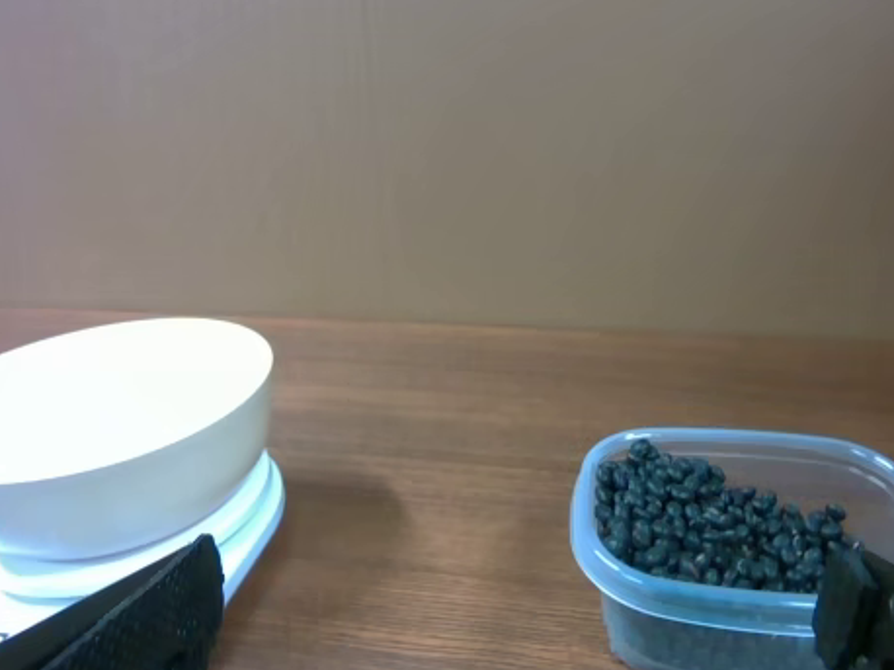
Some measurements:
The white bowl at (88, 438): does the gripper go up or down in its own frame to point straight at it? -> down
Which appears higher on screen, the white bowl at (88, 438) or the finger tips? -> the white bowl at (88, 438)
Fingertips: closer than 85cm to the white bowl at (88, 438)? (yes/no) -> yes
